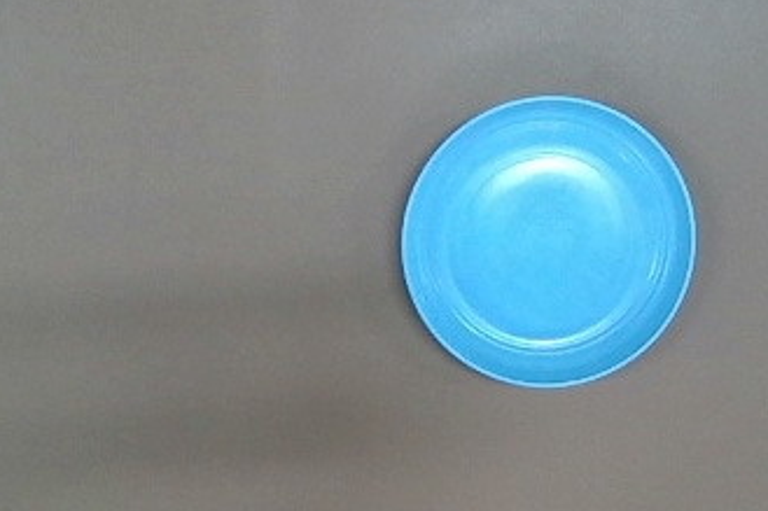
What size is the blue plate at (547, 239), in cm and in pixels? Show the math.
Real size ≈ 19.7 cm
Opposite edges: (402, 241), (694, 241)
Size in the image = 694 - 402 = 292 px
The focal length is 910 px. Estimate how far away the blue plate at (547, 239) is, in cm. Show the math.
Distance from the camera = focal length * real size / size in the image = 910 * 19.7 / 292 = 61.4 cm
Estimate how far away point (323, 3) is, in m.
0.599
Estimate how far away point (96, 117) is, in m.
0.612
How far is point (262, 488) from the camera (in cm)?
66.5
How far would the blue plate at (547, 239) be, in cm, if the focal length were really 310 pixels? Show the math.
Distance from the camera = focal length * real size / size in the image = 310 * 19.7 / 292 = 20.9 cm
